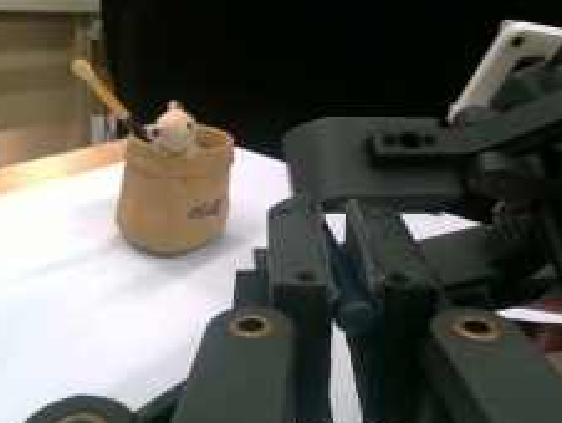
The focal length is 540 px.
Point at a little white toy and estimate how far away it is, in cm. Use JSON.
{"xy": [172, 133], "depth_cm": 34.2}
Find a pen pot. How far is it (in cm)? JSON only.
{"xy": [172, 217], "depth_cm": 37.0}
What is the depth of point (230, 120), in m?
1.314
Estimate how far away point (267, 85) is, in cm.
120.3
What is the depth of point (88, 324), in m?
0.304
